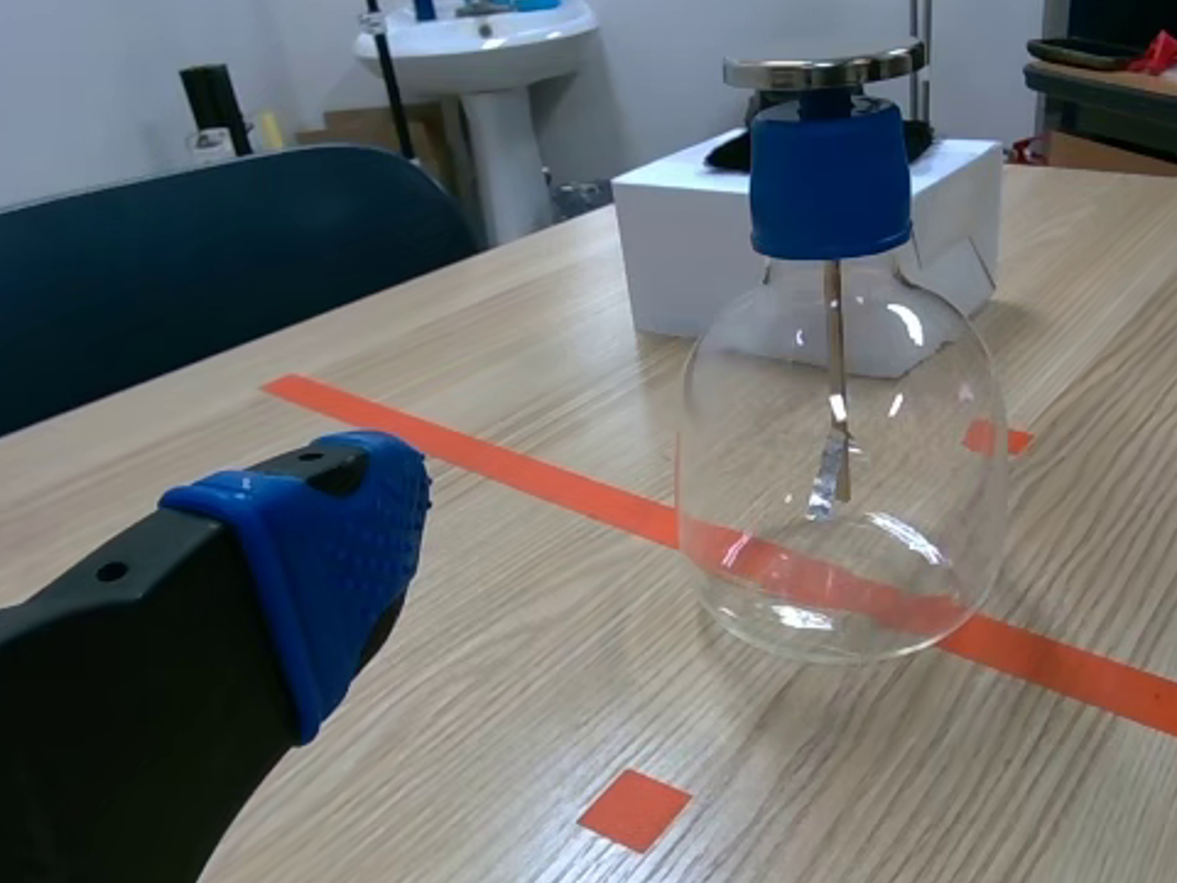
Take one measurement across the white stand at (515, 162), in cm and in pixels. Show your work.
Real span: about 15.7 cm
Endpoints: (476, 170), (539, 158)
Span in pixels = sqrt((539 - 476)^2 + (170 - 158)^2) = 64 px
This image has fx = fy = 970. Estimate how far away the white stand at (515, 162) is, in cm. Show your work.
Distance = focal length * real span / span in pixels = 970 * 15.7 / 64 = 238.0 cm
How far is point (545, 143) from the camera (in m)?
2.534
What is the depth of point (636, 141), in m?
2.578
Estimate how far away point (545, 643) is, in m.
0.286
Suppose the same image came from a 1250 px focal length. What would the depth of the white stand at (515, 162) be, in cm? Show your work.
Distance = focal length * real span / span in pixels = 1250 * 15.7 / 64 = 306.6 cm
